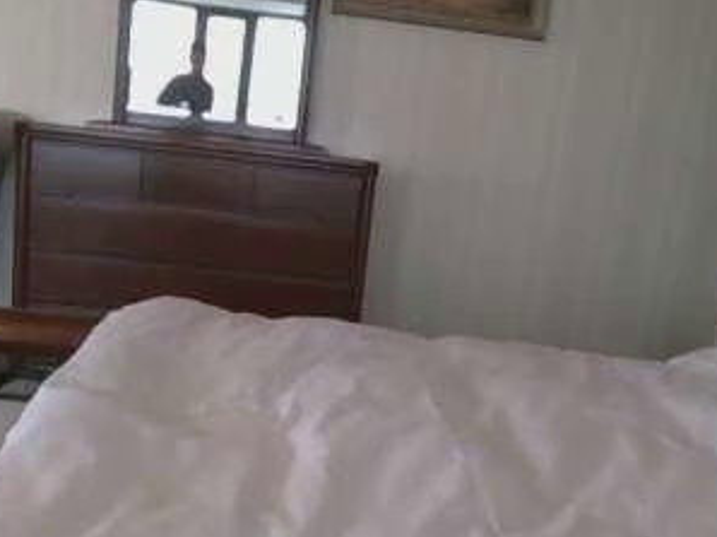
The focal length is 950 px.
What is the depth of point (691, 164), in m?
3.748
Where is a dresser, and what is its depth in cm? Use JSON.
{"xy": [131, 213], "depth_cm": 307.3}
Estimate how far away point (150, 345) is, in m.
1.368
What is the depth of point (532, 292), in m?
3.796
